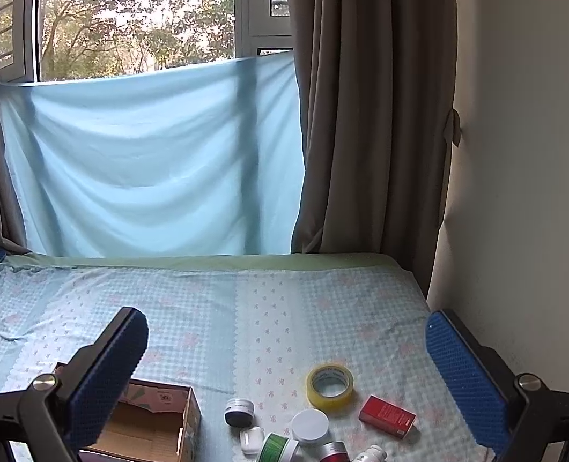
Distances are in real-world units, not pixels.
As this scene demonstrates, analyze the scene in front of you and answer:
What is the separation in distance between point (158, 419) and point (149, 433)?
36 millimetres

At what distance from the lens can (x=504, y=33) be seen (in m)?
0.56

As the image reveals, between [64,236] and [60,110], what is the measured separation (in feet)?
1.85

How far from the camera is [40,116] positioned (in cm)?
98.2

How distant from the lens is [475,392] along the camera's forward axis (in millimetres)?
78

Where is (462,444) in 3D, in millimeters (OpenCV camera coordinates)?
(335, 411, 458)

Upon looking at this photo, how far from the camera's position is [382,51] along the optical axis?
77.6 cm

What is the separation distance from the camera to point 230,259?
1035 millimetres

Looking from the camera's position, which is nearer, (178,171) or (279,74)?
(279,74)

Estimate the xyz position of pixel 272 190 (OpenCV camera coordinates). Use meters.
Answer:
(-0.043, -0.147, 1.194)

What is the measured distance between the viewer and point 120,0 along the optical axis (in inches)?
34.00

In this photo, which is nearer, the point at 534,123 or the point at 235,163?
the point at 534,123

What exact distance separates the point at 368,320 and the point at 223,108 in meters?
0.80

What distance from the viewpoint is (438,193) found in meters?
0.93

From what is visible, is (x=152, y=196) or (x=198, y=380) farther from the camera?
(x=152, y=196)

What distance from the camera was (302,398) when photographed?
609 mm

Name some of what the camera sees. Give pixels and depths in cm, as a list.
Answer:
- yellow tape roll (330,387): 62.6 cm
- green jar (278,452): 45.2 cm
- red carton (388,415): 51.8 cm
- red-banded tin (334,455): 45.4 cm
- white-lidded jar (309,425): 51.6 cm
- open cardboard box (148,434): 51.0 cm

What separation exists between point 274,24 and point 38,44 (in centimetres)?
97.2
